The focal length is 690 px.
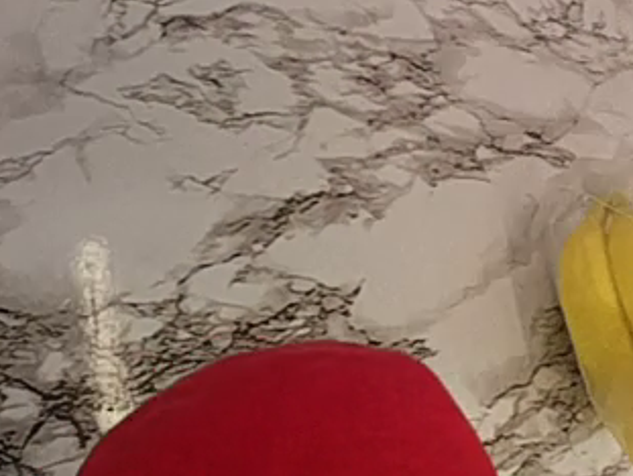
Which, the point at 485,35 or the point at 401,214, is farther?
the point at 485,35

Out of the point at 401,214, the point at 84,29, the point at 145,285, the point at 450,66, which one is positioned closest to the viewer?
the point at 145,285

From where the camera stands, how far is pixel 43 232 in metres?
0.309

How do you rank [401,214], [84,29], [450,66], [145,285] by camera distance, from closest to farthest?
[145,285] → [84,29] → [401,214] → [450,66]

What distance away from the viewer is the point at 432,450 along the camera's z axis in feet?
0.276

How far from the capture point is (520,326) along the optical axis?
15.84 inches

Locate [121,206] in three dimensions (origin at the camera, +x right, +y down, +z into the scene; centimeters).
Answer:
(-9.6, -1.5, 32.8)

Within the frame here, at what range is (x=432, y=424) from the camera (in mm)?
88

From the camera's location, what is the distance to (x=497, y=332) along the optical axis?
1.295ft

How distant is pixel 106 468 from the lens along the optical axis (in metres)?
0.083

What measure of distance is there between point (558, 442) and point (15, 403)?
0.307m

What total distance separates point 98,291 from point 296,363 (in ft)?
0.785

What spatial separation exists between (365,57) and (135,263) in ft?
0.640

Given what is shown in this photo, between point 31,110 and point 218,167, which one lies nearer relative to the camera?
point 31,110

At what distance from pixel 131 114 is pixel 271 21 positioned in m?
0.109

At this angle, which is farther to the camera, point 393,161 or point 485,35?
point 485,35

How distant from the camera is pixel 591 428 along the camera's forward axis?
1.325 feet

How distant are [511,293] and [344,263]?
0.371 feet

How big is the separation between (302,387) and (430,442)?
18 millimetres

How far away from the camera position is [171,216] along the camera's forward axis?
337mm

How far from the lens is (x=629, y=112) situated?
51.3cm

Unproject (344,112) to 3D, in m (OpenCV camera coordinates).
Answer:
(0.017, -0.073, 0.398)

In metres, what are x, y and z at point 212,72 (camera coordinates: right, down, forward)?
(-0.057, -0.092, 0.371)
